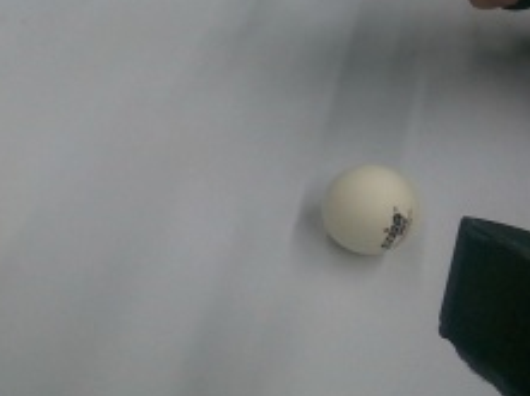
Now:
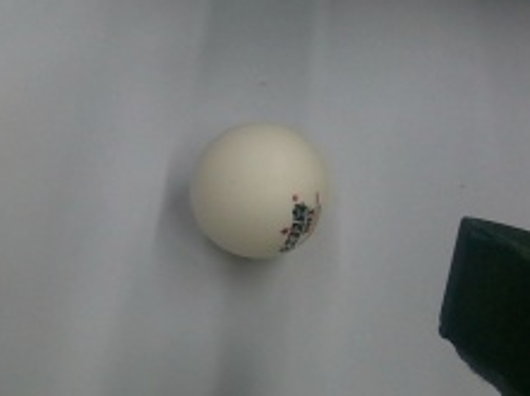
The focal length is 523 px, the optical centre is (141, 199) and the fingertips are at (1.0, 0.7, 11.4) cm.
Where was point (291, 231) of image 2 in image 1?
[390, 231]
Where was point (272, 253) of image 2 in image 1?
[375, 249]
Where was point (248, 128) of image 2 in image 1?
[364, 166]
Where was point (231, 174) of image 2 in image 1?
[350, 192]
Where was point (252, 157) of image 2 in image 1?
[366, 181]
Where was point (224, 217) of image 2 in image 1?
[342, 221]
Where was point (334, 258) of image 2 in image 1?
[420, 264]
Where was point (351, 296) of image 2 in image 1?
[430, 292]
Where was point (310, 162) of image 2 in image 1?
[406, 190]
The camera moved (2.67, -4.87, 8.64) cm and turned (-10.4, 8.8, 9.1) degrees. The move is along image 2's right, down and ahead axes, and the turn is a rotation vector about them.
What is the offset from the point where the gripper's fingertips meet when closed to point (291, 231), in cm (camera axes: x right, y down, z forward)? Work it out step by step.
Match in image 1: (390, 231)
Lens distortion: small
Without the rotation = (390, 231) rotated by (10.4, -8.8, -9.1) degrees = (294, 105)
Parallax in y = 105 - 231 = -126 px
Pixels from centre = 105 - 199 = -94 px
Depth = (focal length * move down - pixels from centre * move ahead) / parallax = (523 * (-4.87) - (-94) * 8.64) / (-126) = (-2547.01 - (-812.16)) / (-126) = -1734.85 / (-126) = 13.8 cm
Right of the camera = (x - centre x) * depth / focal length = (291 - 141) * 13.8 / 523 = 4.0 cm
Down from the camera = (y - centre y) * depth / focal length = (231 - 199) * 13.8 / 523 = 0.8 cm
From the fingertips = (right, down, depth) - fingertips = (4.0, 0.8, 13.8) - (1.0, 0.7, 11.4) = (3.0, 0.1, 2.4) cm
Between the fingers? no
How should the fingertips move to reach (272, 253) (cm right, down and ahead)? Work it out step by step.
Match in image 1: (375, 249)
Lens distortion: small
Without the rotation = (375, 249) rotated by (10.4, -8.8, -9.1) degrees = (282, 124)
Parallax in y = 124 - 253 = -129 px
Pixels from centre = 124 - 199 = -75 px
Depth = (focal length * move down - pixels from centre * move ahead) / parallax = (523 * (-4.87) - (-75) * 8.64) / (-129) = (-2547.01 - (-648)) / (-129) = -1899.01 / (-129) = 14.7 cm
Right of the camera = (x - centre x) * depth / focal length = (272 - 141) * 14.7 / 523 = 3.7 cm
Down from the camera = (y - centre y) * depth / focal length = (253 - 199) * 14.7 / 523 = 1.5 cm
From the fingertips = (right, down, depth) - fingertips = (3.7, 1.5, 14.7) - (1.0, 0.7, 11.4) = (2.7, 0.8, 3.3) cm
Between the fingers? no
